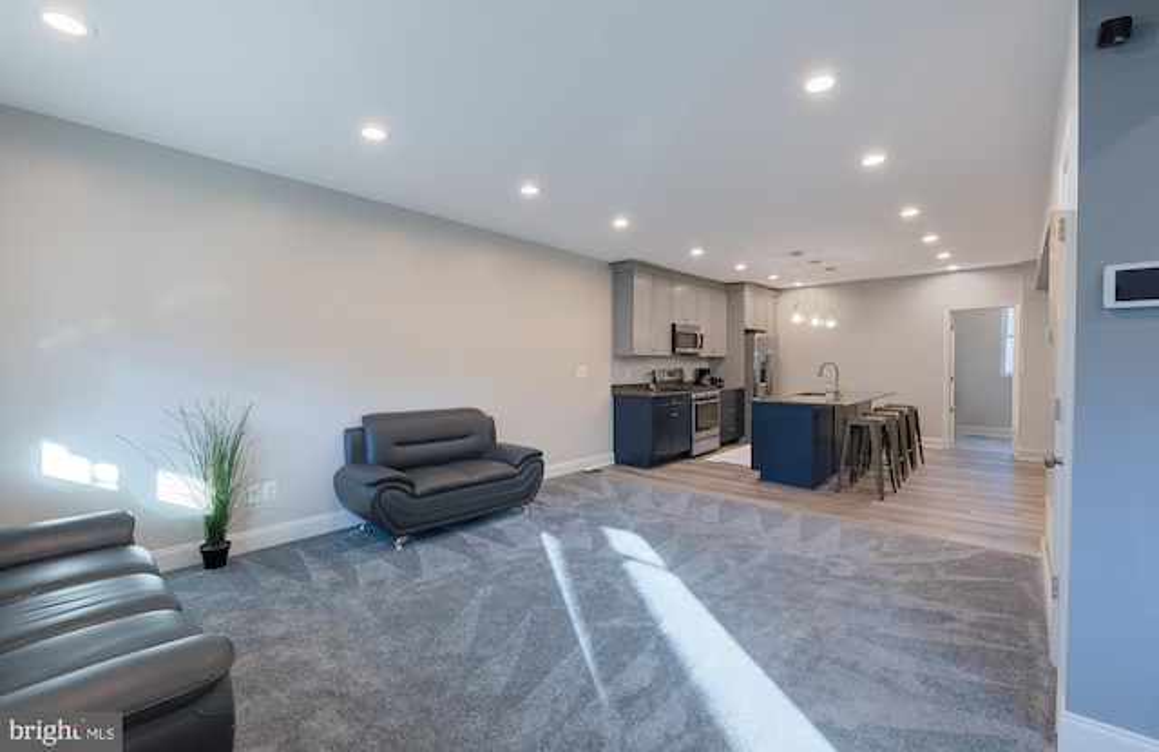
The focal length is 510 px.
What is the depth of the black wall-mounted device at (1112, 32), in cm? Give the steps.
Endpoints: (1096, 31), (1132, 31)
Actual size ~ 11.5 cm
Size in pixels = 1132 - 1096 = 36 px
Distance from the camera = focal length * actual size / size in pixels = 510 * 11.5 / 36 = 162.9 cm
